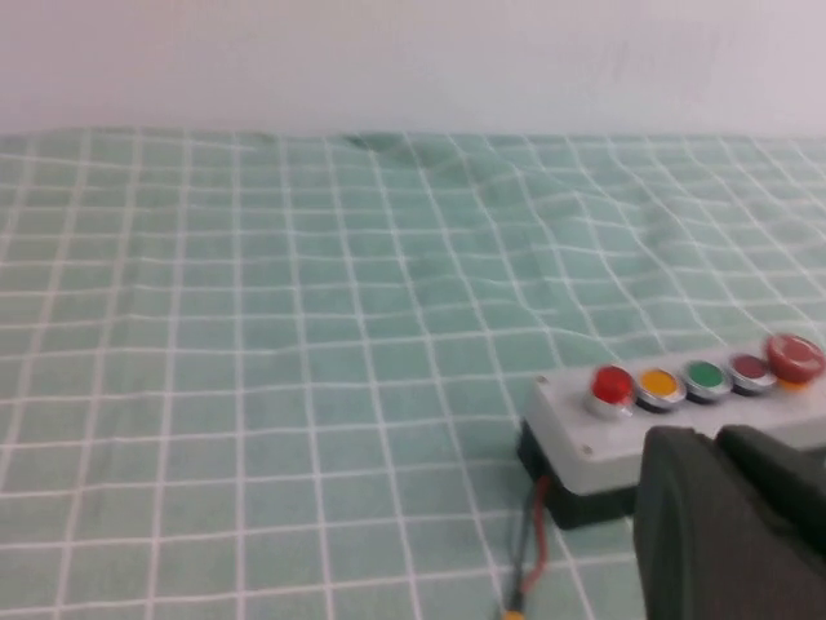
How wide is the button near (706, 381), for grasping purposes? No need to be exact.
Answer: ~0.03 m
Guess how far the button near (706, 381) is from the lens. No need to be exact.
Answer: ~0.48 m
